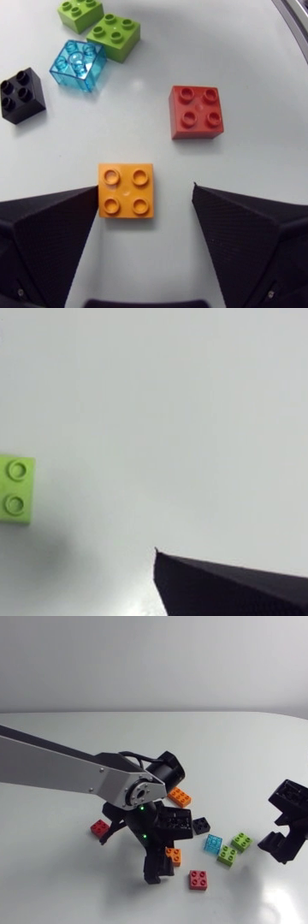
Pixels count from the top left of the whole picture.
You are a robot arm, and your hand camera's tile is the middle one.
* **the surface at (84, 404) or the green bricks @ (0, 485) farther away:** surface at (84, 404)
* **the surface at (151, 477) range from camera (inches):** 7.2
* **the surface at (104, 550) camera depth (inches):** 6.4
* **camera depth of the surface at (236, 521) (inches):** 7.9
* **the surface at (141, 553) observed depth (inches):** 6.7
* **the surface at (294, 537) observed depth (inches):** 8.7
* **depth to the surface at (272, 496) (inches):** 8.6
